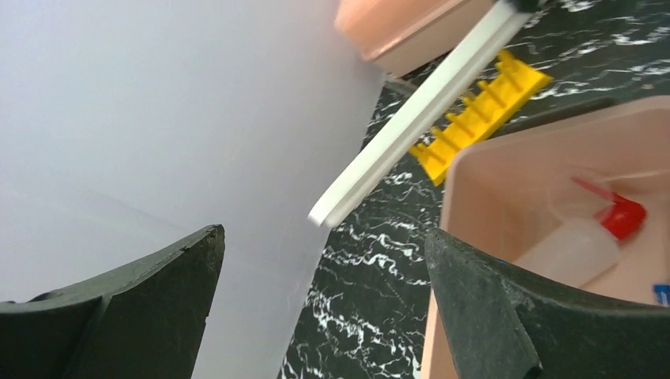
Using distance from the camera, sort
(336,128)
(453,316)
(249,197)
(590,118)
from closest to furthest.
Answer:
(453,316), (590,118), (249,197), (336,128)

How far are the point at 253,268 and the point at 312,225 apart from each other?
0.17 meters

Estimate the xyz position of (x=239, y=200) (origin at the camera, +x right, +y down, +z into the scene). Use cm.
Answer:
(-18.3, 1.7, 70.3)

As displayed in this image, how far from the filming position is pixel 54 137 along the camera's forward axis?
0.55 m

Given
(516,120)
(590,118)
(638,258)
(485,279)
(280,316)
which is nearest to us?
(485,279)

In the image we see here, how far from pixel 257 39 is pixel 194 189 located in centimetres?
33.7

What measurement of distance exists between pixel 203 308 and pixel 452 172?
1.117 feet

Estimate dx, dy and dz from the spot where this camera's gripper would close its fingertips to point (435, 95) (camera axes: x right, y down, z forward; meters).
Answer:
(0.060, -0.070, 0.034)

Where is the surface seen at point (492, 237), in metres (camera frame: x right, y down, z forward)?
(0.204, 0.055, 0.423)

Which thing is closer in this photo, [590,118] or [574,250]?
[590,118]

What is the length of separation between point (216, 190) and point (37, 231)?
287 millimetres

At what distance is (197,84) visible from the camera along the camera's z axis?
2.143ft

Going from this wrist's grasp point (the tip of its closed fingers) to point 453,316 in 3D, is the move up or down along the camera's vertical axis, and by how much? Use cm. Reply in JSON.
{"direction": "down", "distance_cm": 2.5}

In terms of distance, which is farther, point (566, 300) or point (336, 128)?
point (336, 128)

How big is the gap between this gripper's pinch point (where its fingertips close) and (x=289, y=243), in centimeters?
62.8

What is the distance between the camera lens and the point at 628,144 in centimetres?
31.0

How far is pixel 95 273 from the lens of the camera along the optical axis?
0.58 metres

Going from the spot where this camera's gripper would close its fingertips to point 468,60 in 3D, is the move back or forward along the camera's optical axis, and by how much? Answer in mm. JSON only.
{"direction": "forward", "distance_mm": 30}

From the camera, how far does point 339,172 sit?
0.83 m

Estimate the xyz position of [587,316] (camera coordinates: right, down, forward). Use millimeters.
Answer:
(44, 21, 58)

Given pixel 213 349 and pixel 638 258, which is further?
pixel 213 349

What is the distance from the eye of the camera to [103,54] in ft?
1.89

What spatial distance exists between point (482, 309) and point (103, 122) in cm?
66.5

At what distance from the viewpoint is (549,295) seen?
2.95 inches

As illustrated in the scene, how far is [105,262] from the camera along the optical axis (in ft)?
1.93

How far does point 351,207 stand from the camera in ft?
0.65

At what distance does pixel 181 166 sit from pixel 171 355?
0.60m
